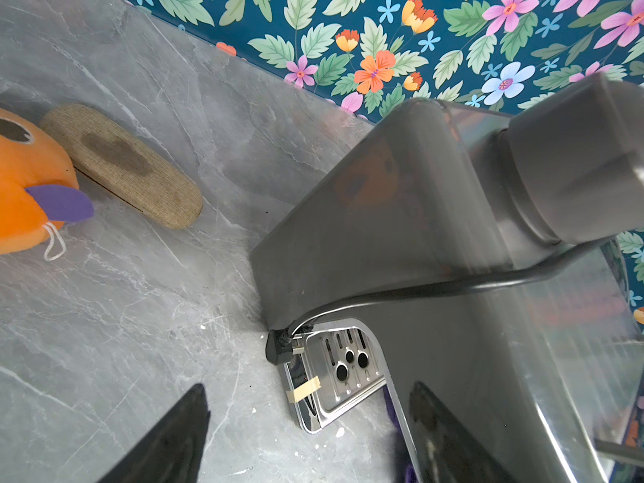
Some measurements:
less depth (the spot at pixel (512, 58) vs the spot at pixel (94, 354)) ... spot at pixel (94, 354)
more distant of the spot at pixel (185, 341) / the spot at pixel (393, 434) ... spot at pixel (393, 434)
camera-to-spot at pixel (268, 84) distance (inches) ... 18
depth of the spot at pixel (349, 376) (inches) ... 13
